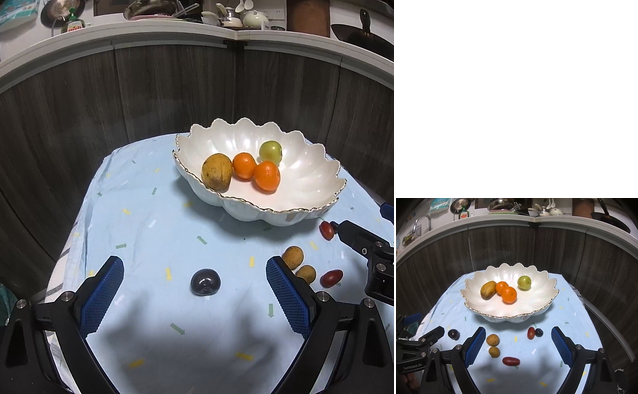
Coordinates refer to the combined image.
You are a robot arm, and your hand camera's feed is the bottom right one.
Question: If I'm looking through this camera, how far away is the small dark berry located at (539, 332) (cm)? Digits only.
Answer: 19.6

Question: I'd like the distance from the camera to the green fruit located at (524, 282). [cm] Digits only.
Answer: 30.5

Question: Which is at a greater distance from the camera, the brown mango-like fruit located at (488, 292) or the red oblong fruit located at (531, 333)?
Answer: brown mango-like fruit

